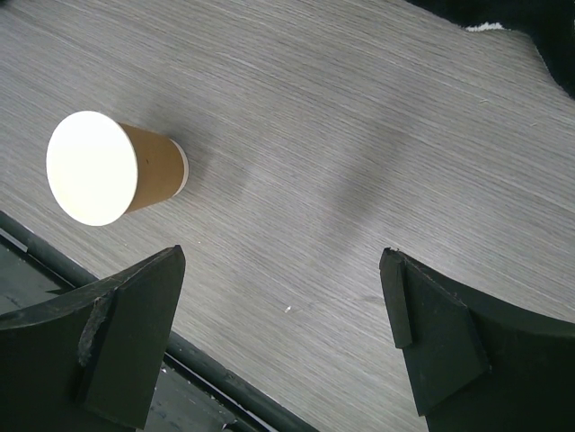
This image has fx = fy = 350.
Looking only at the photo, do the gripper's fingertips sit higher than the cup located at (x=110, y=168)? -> No.
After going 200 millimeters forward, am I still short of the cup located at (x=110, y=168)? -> no
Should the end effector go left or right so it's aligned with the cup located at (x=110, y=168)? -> Pretty sure it's left.
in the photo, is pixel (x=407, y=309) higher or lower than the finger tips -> In the photo, pixel (x=407, y=309) appears lower than the finger tips.
